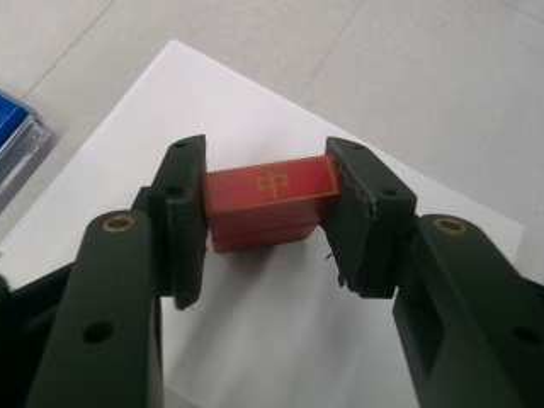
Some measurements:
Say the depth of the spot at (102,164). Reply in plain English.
The depth of the spot at (102,164) is 0.129 m.

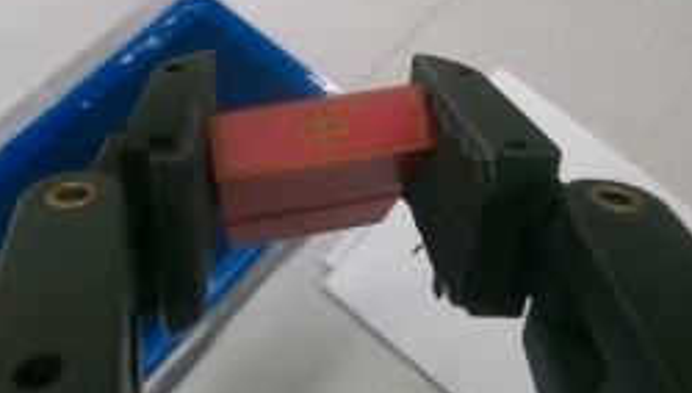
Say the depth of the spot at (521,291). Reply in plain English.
The depth of the spot at (521,291) is 0.092 m.

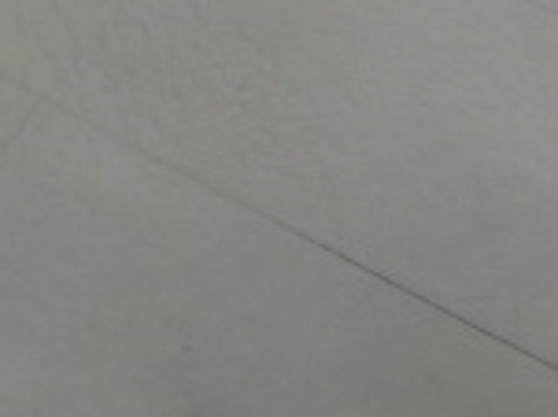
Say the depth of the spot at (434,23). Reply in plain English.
The depth of the spot at (434,23) is 0.221 m.

